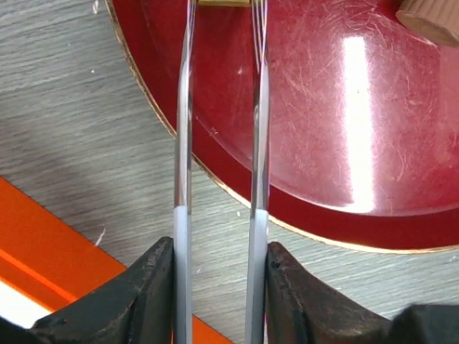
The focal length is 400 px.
Distance from the fingertips to the red plate seen at 442,143: 14.3 centimeters.
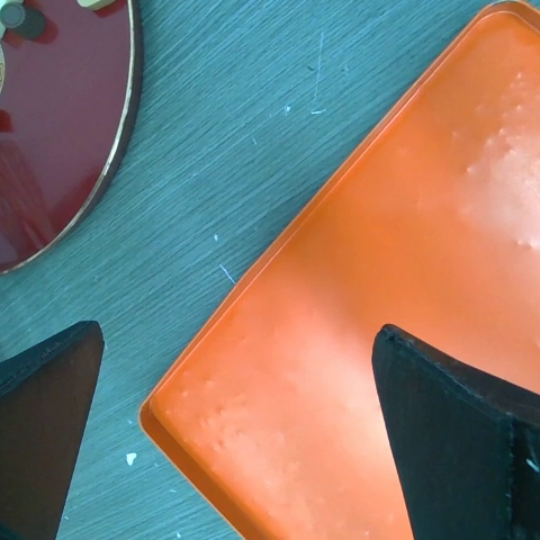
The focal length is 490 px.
Distance from the fingertips to the red plate seen at 57,92: 25.4 centimeters.
